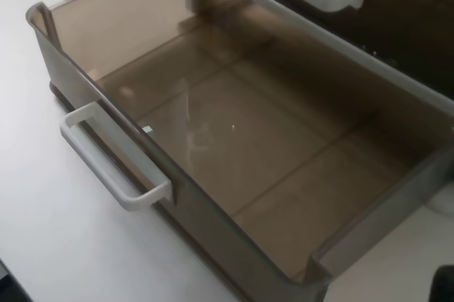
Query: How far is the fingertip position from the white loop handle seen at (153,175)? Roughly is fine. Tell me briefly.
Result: Around 280 mm, I'd say.
